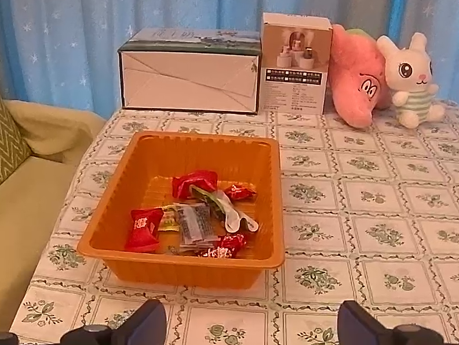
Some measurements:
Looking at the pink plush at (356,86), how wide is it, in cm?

Approx. 11.8cm.

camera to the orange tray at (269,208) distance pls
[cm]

Approx. 51.2cm.

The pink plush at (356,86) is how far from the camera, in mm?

Approx. 834mm.

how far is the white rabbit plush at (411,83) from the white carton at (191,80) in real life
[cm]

Approx. 43.9cm.

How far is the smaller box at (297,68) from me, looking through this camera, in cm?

Approx. 82.1cm.

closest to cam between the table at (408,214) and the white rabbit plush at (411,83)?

The table.

